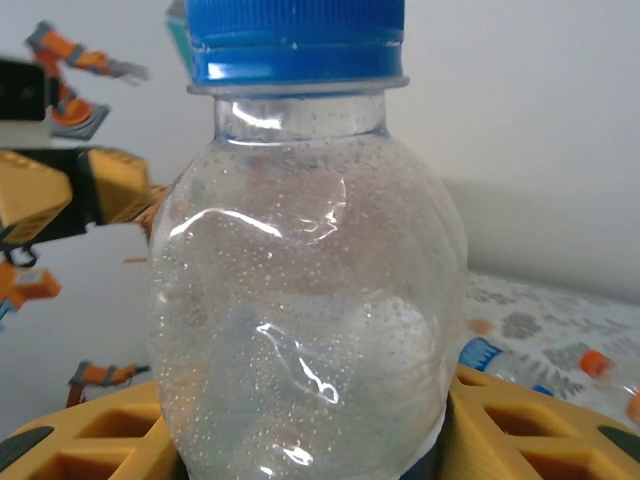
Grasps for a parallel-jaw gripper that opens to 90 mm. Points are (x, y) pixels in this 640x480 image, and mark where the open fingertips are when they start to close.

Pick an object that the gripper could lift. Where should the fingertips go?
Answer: [[576, 367], [620, 382]]

